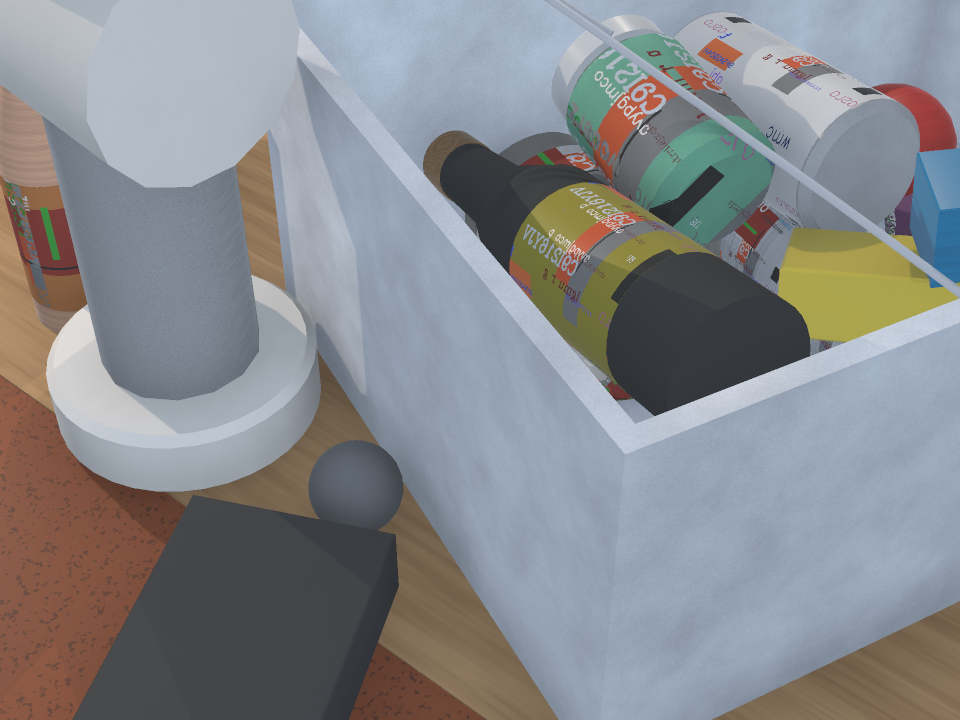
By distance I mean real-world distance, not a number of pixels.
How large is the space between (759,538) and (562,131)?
1.010 feet

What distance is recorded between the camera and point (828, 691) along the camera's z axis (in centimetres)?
56.1

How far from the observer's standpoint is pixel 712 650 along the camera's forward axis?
1.701 feet

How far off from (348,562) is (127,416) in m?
0.128

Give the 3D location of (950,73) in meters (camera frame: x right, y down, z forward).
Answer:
(0.264, -0.161, 0.818)

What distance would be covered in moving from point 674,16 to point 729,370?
0.281 metres

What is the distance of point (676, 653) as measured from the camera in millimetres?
507

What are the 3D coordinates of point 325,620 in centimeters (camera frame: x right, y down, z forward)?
(-5.8, 9.7, 54.5)

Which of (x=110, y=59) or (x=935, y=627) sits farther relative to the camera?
(x=935, y=627)

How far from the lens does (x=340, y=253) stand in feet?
2.024

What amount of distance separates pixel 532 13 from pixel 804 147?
15.0cm

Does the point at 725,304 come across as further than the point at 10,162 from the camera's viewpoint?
No

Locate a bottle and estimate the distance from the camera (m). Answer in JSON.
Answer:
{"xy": [619, 278], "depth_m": 0.524}

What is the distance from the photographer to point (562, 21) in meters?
0.691

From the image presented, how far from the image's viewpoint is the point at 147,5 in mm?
490

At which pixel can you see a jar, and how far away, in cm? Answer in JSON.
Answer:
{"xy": [661, 131], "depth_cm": 58.3}

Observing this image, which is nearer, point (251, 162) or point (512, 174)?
point (512, 174)

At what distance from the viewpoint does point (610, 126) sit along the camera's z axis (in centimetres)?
60.1

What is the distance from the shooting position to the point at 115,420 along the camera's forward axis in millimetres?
622
